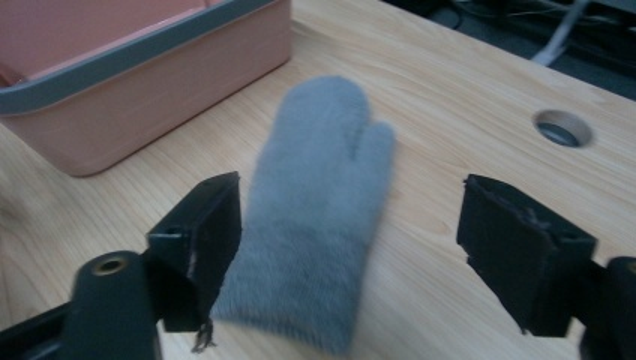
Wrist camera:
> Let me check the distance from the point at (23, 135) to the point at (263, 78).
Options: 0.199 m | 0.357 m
0.199 m
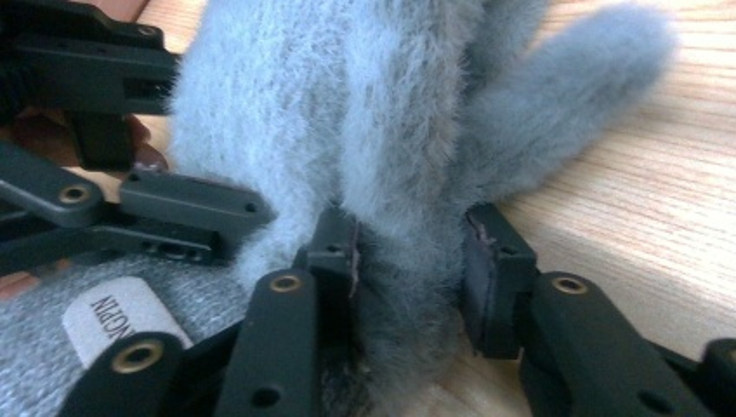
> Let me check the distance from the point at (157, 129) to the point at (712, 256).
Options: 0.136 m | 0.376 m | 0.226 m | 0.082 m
0.226 m
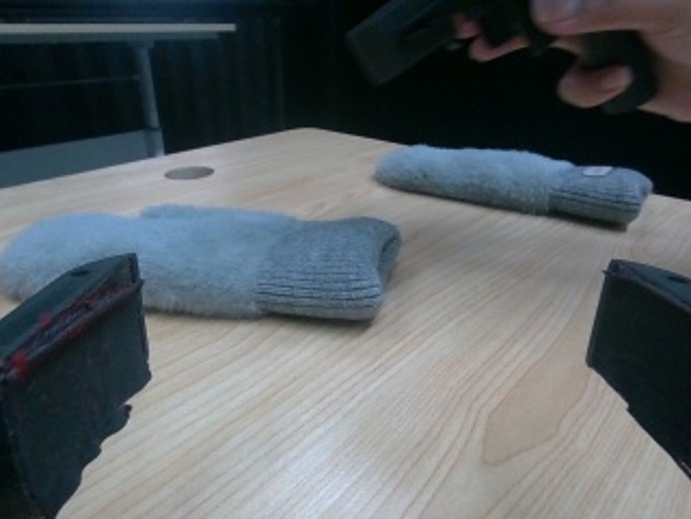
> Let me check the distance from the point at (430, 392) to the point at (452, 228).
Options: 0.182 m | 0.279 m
0.182 m
